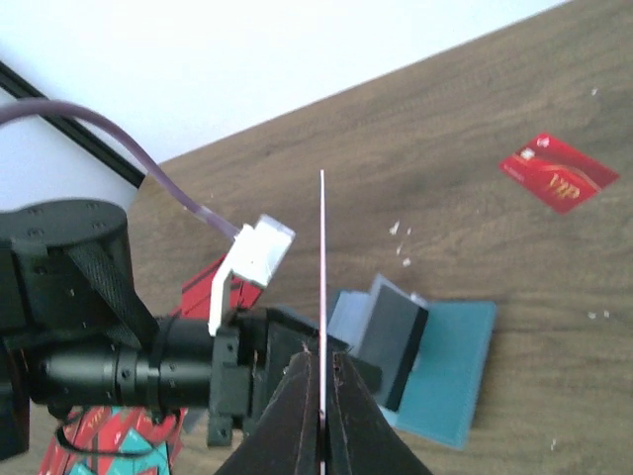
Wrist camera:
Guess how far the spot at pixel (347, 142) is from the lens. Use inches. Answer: 20.9 inches.
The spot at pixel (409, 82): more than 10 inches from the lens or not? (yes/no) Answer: Yes.
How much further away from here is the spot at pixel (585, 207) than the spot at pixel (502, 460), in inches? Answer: 2.3 inches.
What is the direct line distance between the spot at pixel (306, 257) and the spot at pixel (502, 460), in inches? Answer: 10.6 inches.
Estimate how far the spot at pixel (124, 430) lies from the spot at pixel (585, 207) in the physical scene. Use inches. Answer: 20.9 inches.
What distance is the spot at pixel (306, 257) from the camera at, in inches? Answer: 17.7 inches.
